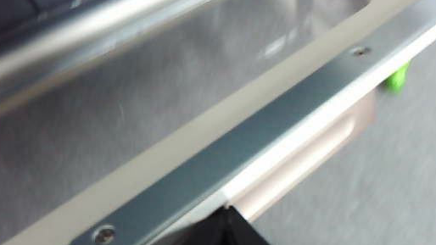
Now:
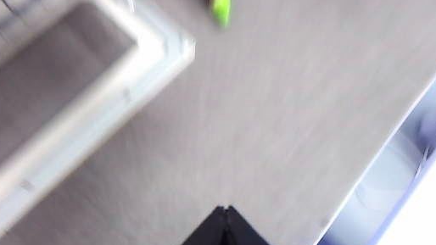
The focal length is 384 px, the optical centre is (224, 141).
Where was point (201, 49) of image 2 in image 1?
[376, 103]
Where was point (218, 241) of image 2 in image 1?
on the gripper
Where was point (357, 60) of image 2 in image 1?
out of view
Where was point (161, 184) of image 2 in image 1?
out of view
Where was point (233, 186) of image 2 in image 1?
out of view
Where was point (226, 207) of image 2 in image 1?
on the gripper
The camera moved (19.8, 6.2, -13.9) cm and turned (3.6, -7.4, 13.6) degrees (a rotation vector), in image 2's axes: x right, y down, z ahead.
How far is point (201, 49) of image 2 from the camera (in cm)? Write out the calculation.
Match in image 1: (376, 103)
Lens distortion: small
Without the rotation = (376, 103) rotated by (-3.6, 7.4, -13.6) degrees = (424, 83)
Disparity in x = 424 − 201 = 223 px
Pixels from centre = 424 − 224 = 200 px
Depth = (focal length × move right − pixels from centre × move ahead) / disparity = (384 × 19.8 − 200 × (-13.9)) / 223 = (7603.2 − (-2780)) / 223 = 10383.2 / 223 = 46.6 cm
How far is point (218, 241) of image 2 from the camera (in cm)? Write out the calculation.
Match in image 1: it moves with the camera, so can't triangulate
Depth by eye ≈ 10.4 cm
